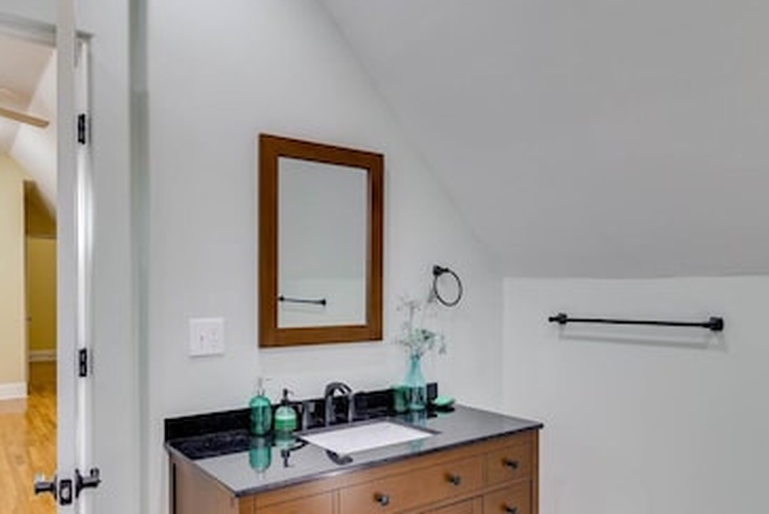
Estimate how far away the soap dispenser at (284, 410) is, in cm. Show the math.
Opposite edges: (285, 388), (285, 439)
Actual size ≈ 16.9 cm
Apparent size = 439 - 388 = 51 px
Focal length ≈ 580 px
Distance from the camera = focal length · actual size / apparent size = 580 · 16.9 / 51 = 192.2 cm
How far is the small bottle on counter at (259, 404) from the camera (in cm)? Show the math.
Opposite edges: (260, 377), (260, 437)
Actual size ≈ 19.8 cm
Apparent size = 437 - 377 = 60 px
Distance from the camera = focal length · actual size / apparent size = 580 · 19.8 / 60 = 191.4 cm
